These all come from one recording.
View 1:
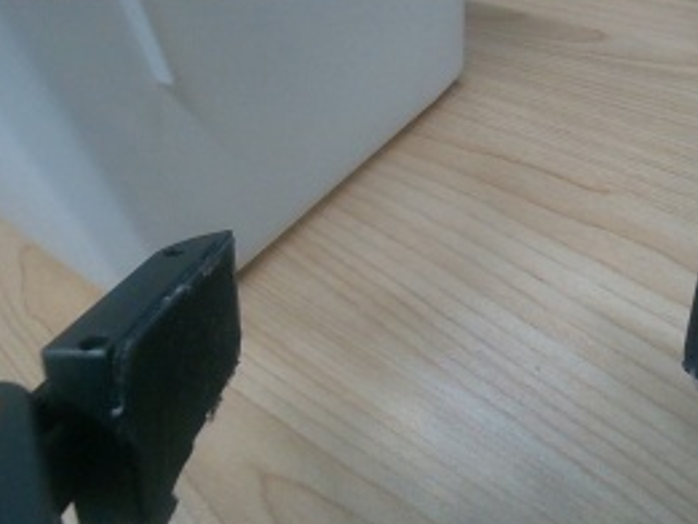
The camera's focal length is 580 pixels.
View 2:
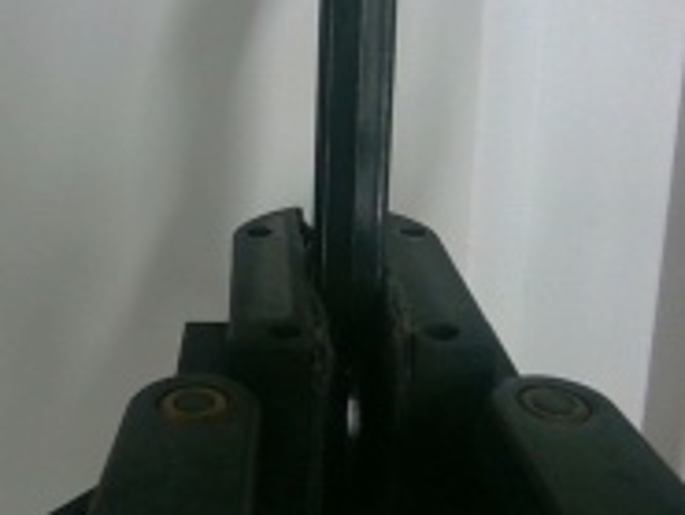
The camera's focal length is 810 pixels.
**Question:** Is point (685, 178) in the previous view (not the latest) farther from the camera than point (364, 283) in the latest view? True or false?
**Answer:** True

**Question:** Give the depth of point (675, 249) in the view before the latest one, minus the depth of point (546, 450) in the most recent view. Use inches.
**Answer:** 3.4 inches

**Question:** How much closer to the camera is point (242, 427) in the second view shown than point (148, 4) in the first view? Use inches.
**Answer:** 1.8 inches

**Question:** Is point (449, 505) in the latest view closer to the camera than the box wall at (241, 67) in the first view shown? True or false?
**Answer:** True

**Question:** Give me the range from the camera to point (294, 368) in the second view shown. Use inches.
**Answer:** 3.1 inches

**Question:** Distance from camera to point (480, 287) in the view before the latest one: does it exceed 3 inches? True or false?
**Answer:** True

